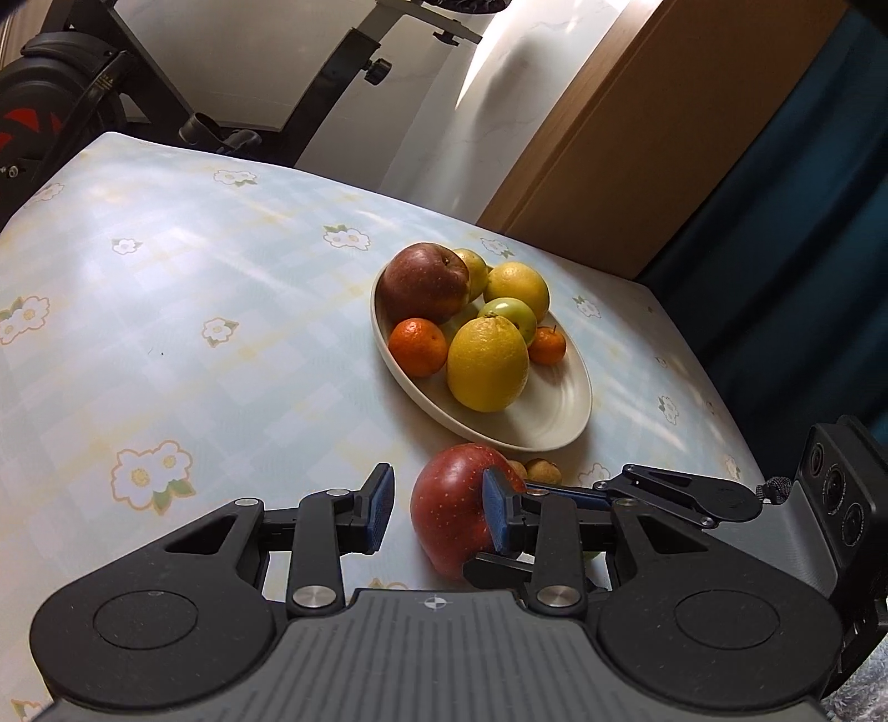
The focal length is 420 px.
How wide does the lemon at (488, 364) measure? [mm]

Just about 52 millimetres.

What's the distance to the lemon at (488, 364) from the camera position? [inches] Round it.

Roughly 10 inches from the viewpoint.

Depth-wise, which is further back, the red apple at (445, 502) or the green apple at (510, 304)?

The green apple is the farther one.

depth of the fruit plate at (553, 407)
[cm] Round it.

The camera is 33 centimetres from the fruit plate at (553, 407).

